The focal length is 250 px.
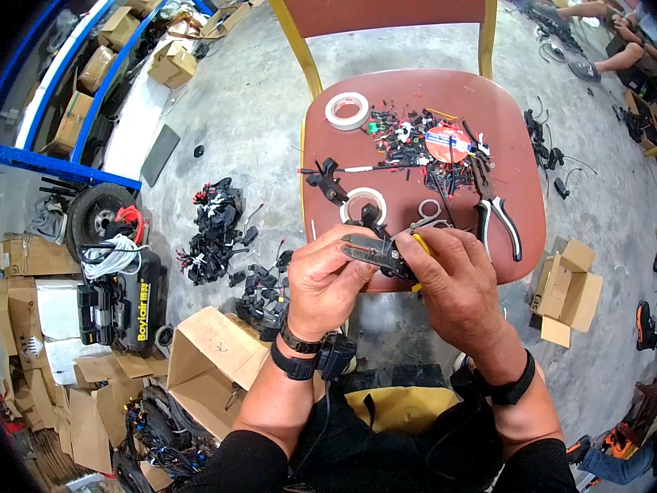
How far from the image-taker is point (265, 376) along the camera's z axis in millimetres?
289

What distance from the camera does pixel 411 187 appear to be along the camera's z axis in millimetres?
335

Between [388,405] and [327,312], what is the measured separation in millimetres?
413

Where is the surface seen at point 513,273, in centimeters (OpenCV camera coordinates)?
(26.3, 3.8, 28.8)

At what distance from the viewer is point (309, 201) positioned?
381mm

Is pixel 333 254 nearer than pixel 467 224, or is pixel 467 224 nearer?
pixel 333 254

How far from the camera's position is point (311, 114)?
401 mm

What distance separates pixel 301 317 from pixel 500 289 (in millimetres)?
725

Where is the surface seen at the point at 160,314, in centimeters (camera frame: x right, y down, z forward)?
(-87.7, 34.5, 105.8)

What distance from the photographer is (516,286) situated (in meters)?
0.652

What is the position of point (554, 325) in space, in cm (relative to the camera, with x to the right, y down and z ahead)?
(69.9, 24.6, 51.9)

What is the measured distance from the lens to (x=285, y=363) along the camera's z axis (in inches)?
10.68

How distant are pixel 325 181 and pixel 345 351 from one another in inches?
8.65

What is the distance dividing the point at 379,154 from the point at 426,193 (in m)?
0.092

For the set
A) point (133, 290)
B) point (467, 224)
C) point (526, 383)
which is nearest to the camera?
point (526, 383)

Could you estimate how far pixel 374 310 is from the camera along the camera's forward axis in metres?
0.785

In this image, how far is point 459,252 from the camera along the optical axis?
20.7 cm

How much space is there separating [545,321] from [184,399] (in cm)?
122.6

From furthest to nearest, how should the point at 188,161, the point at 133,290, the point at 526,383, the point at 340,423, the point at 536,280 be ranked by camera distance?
the point at 188,161, the point at 133,290, the point at 536,280, the point at 340,423, the point at 526,383

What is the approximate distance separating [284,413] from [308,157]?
1.254ft

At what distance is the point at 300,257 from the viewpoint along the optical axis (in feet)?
0.780

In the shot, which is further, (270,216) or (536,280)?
(270,216)

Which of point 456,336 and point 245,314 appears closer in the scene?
point 456,336
